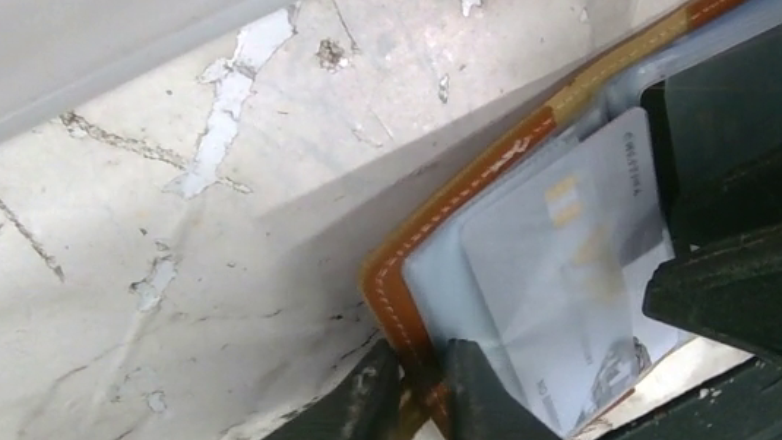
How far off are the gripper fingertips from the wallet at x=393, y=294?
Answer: 1.7 centimetres.
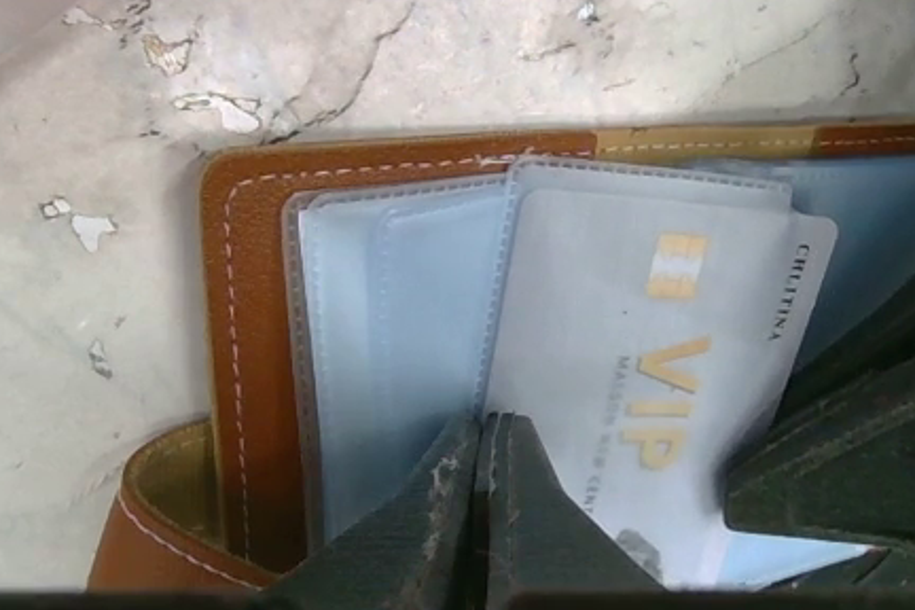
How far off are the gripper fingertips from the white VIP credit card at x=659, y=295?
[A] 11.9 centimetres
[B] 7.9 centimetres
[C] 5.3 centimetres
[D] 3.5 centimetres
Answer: [D] 3.5 centimetres
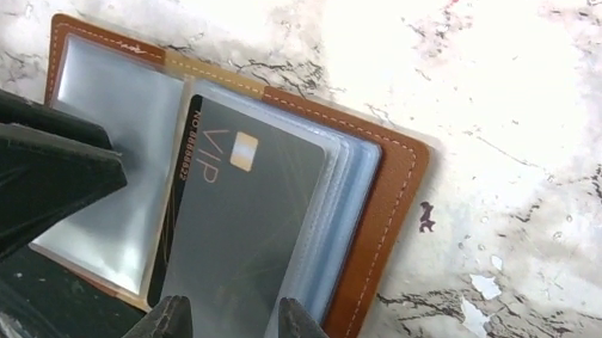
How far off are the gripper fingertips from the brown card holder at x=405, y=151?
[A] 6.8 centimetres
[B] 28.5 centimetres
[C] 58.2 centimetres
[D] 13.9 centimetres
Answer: [A] 6.8 centimetres
